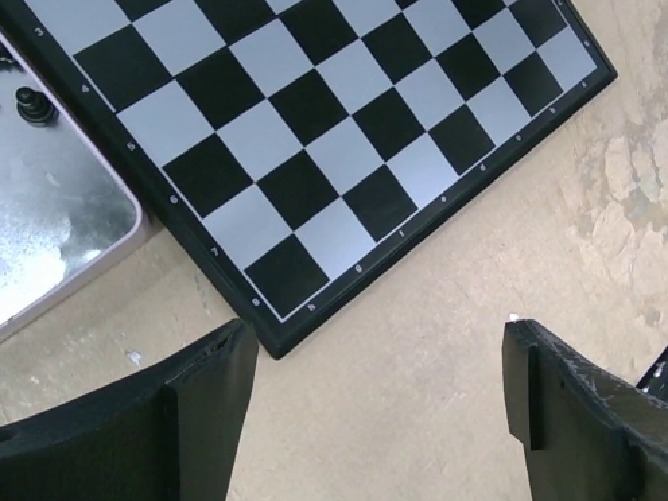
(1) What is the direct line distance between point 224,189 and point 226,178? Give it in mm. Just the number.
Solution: 6
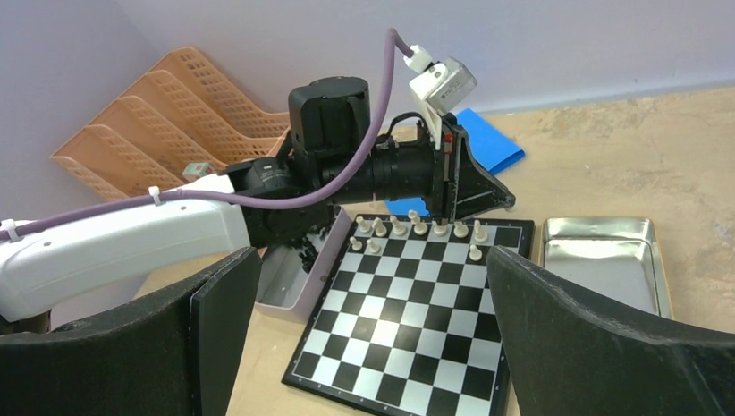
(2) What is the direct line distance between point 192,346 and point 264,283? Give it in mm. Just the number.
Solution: 570
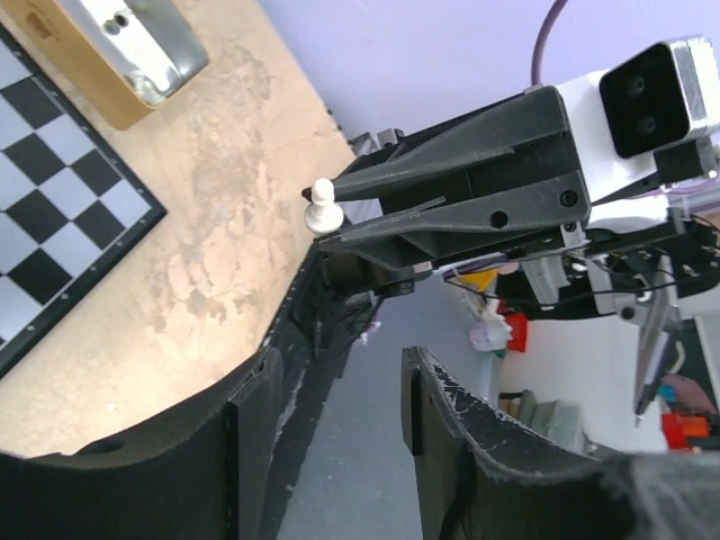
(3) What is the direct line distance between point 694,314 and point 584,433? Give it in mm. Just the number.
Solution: 1108
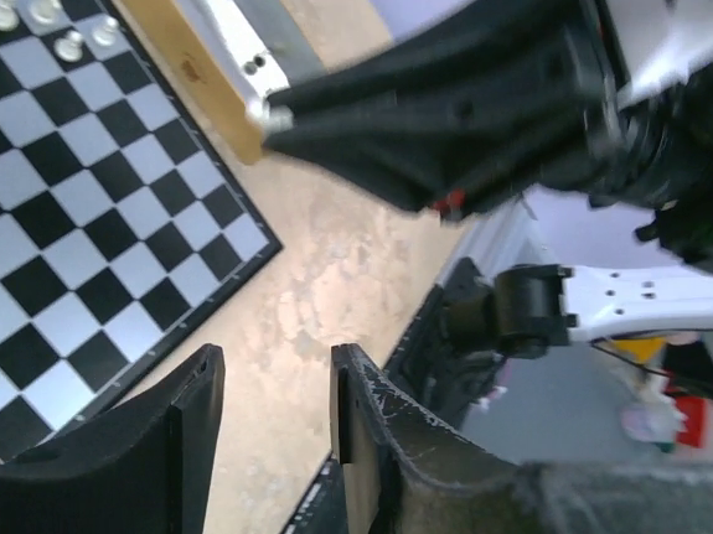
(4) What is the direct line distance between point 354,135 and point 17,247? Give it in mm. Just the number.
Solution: 243
